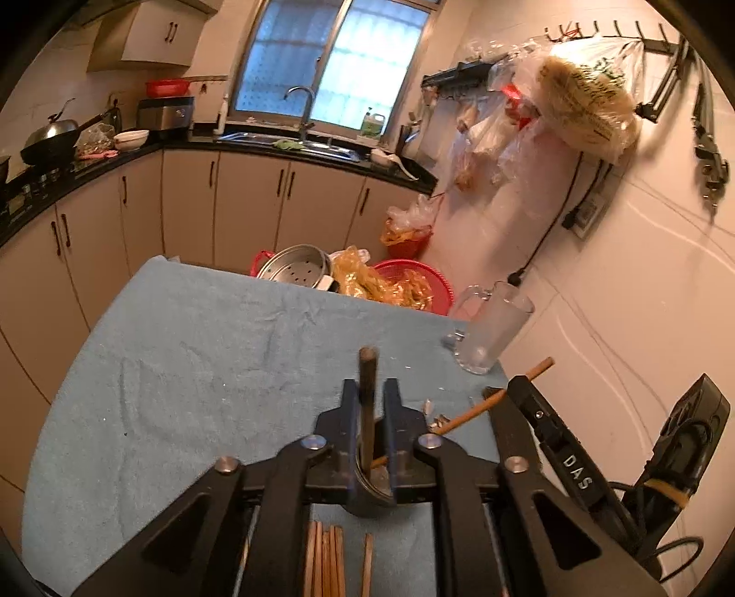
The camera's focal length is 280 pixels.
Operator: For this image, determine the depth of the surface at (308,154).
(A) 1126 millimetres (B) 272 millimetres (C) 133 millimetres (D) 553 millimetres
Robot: A
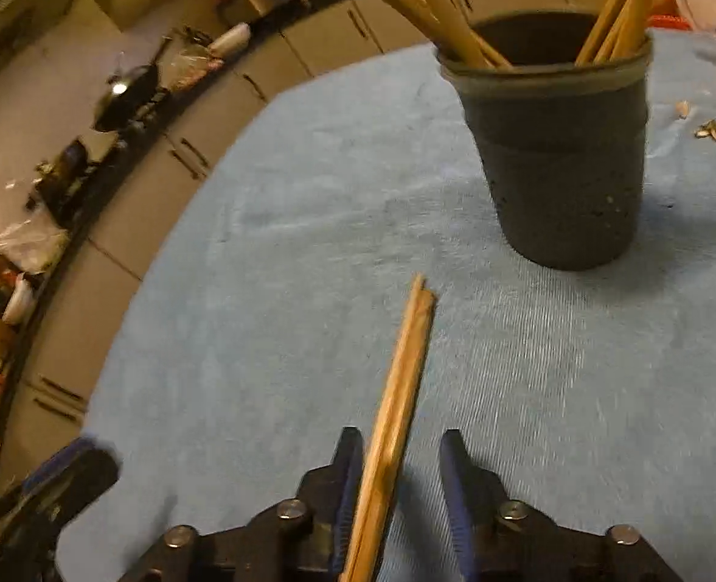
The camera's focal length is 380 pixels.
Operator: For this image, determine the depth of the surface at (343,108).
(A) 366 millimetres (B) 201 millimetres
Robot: A
